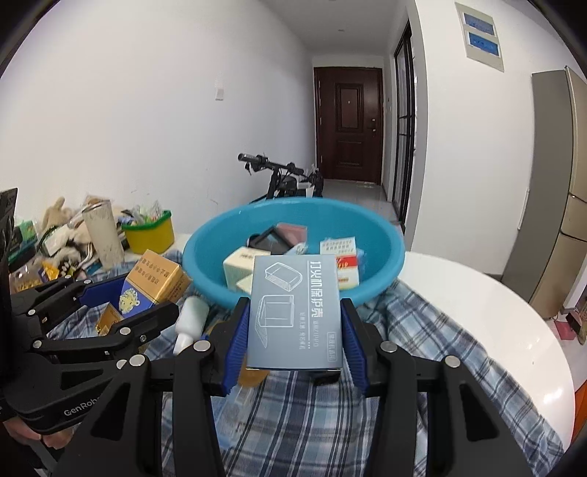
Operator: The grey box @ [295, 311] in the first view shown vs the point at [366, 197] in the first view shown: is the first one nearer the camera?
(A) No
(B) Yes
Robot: (B) Yes
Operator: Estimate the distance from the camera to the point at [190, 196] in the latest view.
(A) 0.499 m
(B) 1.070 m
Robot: (B) 1.070 m
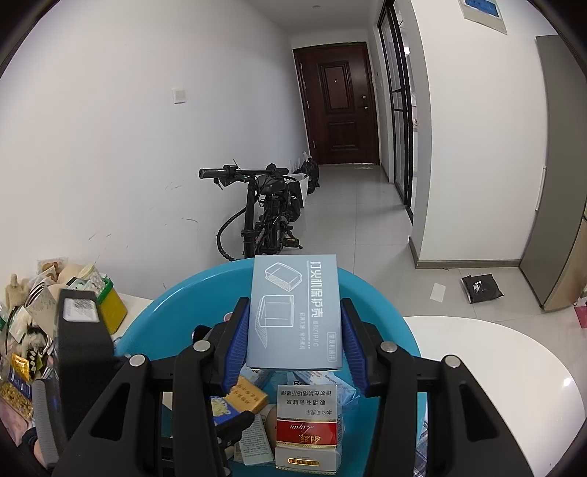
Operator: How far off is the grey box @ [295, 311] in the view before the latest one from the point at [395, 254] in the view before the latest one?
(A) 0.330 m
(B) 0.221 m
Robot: (B) 0.221 m
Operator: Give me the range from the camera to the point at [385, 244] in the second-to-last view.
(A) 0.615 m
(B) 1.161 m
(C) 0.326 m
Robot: (C) 0.326 m
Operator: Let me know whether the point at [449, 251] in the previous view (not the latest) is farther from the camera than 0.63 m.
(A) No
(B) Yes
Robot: (B) Yes
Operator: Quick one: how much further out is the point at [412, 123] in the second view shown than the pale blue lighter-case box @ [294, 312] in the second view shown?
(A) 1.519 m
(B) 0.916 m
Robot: (A) 1.519 m
